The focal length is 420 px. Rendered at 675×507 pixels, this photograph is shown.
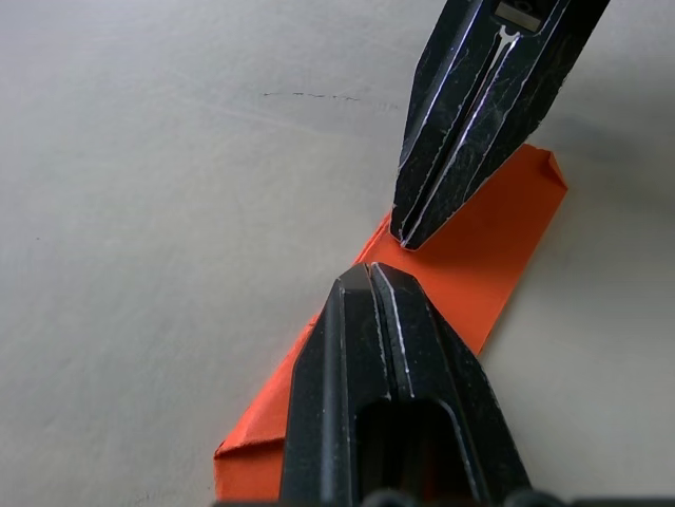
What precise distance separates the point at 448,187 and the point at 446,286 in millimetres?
25

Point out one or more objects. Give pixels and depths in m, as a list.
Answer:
- paper airplane [479,247]: 0.109 m

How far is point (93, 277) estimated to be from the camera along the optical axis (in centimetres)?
10.8

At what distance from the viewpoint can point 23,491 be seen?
0.280 feet

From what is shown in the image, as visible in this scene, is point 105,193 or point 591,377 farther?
point 105,193

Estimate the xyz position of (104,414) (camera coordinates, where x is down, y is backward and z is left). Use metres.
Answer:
(0.037, -0.092, 0.053)

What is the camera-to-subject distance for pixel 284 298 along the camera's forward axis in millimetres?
105

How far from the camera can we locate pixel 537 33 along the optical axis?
8.7 centimetres

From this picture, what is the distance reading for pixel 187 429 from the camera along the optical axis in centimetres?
9.0

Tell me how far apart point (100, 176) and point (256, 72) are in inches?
2.47

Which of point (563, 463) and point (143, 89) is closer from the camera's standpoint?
point (563, 463)

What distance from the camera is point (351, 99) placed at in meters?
0.138

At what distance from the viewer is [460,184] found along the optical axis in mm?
95

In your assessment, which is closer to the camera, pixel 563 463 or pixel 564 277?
pixel 563 463

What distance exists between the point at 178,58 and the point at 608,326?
16.0cm

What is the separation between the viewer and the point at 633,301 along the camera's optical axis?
10.4 cm

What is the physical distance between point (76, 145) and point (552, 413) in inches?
6.03

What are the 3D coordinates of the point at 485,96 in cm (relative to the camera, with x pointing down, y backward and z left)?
(-3.4, -9.1, -3.3)
